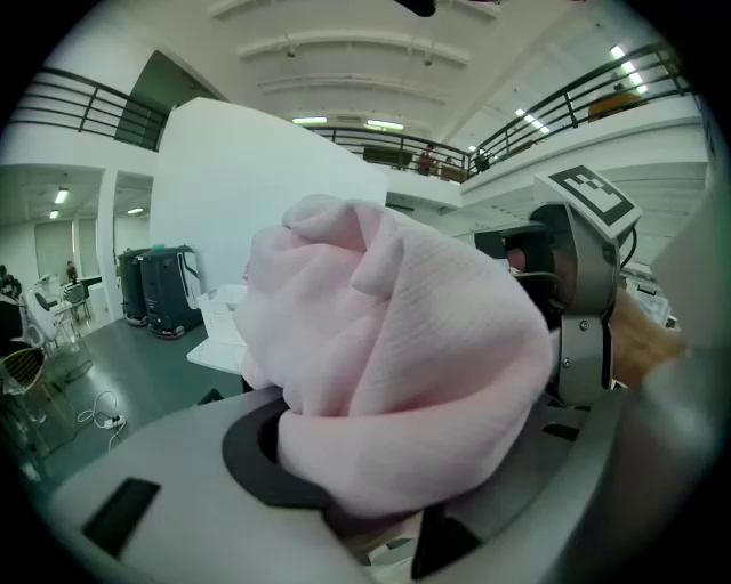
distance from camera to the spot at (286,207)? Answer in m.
Approximately 1.84 m.
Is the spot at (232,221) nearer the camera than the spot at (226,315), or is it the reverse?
Pretty sure it's the spot at (226,315).
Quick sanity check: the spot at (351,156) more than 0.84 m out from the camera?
yep
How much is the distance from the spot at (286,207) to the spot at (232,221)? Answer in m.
About 0.81 m apart.
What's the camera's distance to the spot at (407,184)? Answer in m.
Looks like 3.09 m.
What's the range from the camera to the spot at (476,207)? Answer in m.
Close to 3.12 m.
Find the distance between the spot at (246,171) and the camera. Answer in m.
Around 1.68 m.
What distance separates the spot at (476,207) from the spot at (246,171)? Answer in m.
Just about 4.22 m.
